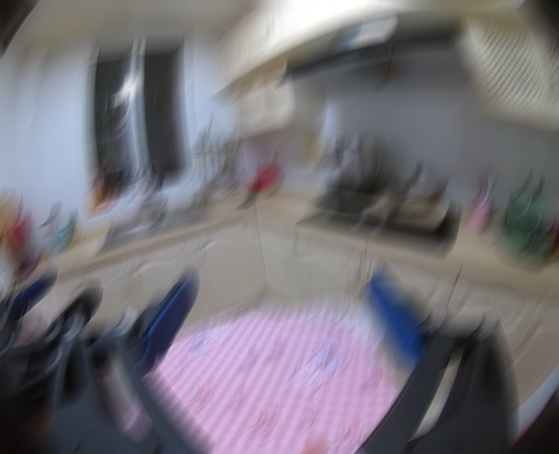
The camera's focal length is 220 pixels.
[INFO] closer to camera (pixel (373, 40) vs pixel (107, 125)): pixel (373, 40)
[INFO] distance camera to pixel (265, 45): 42.3 inches
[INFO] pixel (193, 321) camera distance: 49.2 inches
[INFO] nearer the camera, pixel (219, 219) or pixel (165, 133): pixel (219, 219)
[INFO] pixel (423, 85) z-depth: 33.1 inches
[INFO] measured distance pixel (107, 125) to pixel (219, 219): 49.2 inches
